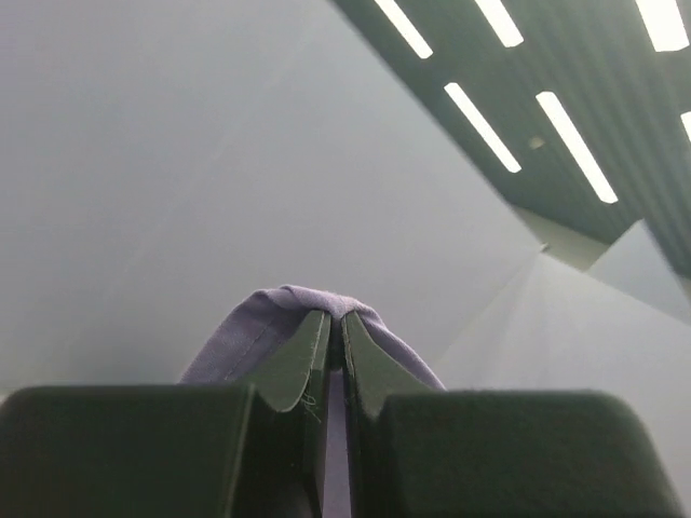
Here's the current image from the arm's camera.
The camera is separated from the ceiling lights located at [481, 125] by 380 cm.
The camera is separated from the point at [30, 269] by 76 cm.
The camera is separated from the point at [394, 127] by 90 cm.
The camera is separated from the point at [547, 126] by 323 cm.
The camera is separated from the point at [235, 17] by 72 cm.
